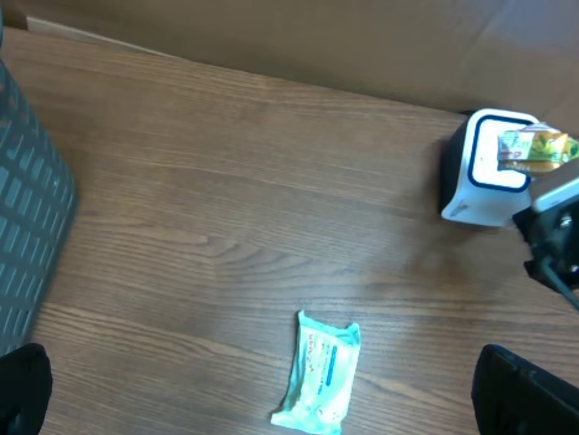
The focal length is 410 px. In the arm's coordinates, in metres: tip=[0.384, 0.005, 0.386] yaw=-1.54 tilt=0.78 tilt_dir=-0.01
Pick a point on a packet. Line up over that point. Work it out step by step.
Packet: pixel (312, 412)
Where the gripper would land: (239, 361)
Error right in the picture ≈ 0.077 m
Error up in the picture ≈ -0.051 m
Picture right, in the arm's axes = (cos(yaw), sin(yaw)) = (cos(-1.54), sin(-1.54)) = (0.031, -1.000)
Picture up, in the arm's axes = (-sin(yaw), cos(yaw)) = (1.000, 0.031)
Move = error right * picture right + error up * picture up = 0.077 * (0.031, -1.000) + (-0.051) * (1.000, 0.031) = (-0.049, -0.079) m
New position = tip + move = (0.384, 0.005) + (-0.049, -0.079) = (0.335, -0.074) m
Length of the move = sqrt((-0.049)^2 + (-0.079)^2) = 0.093 m
Lined up before the move (within 0.02 m)? 0.093 >= 0.02, so no
